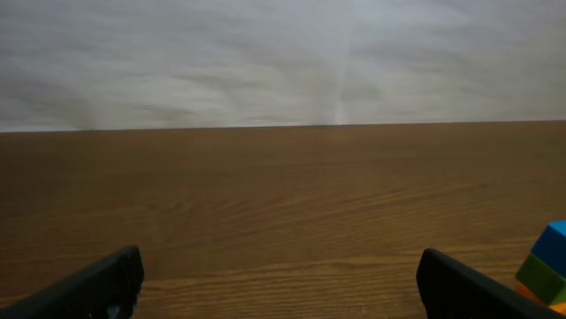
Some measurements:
Q: The spot at pixel (283, 162) is how far from the camera? Report lengths in inches. Reply in plain English.
A: The image puts the spot at pixel (283, 162) at a depth of 20.3 in.
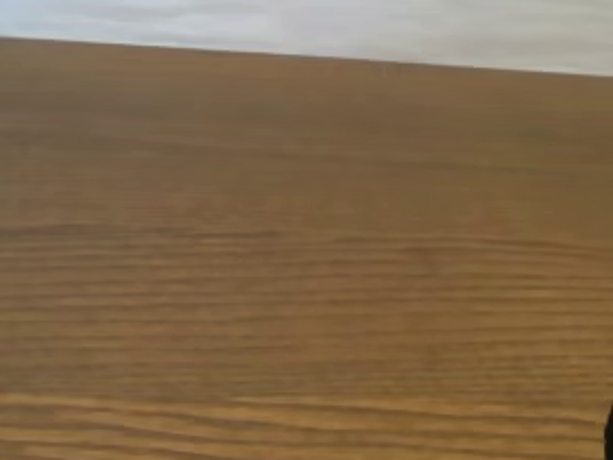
Q: The spot at pixel (103, 275) is how far from the camera? Report lengths in inches. Reply in plain English.
A: The image puts the spot at pixel (103, 275) at a depth of 14.6 in.
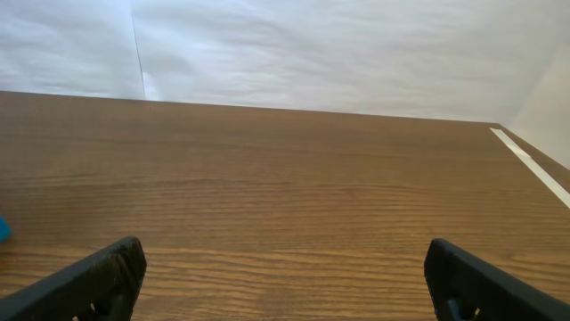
Q: The spot at pixel (277, 160) is how far from the camera? Report lengths in inches. Reply in plain English.
A: The image puts the spot at pixel (277, 160) at a depth of 18.3 in.
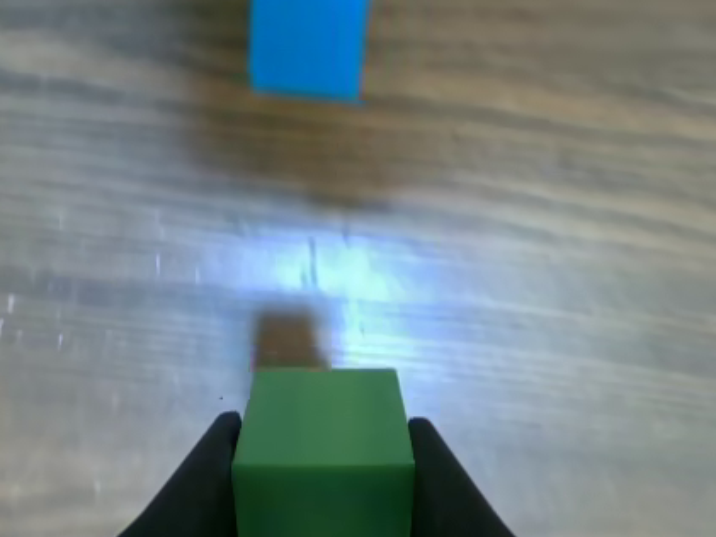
Q: The spot at pixel (17, 483) is how far from the camera? Report lengths in inches. Reply in plain English.
A: The image puts the spot at pixel (17, 483) at a depth of 8.2 in.
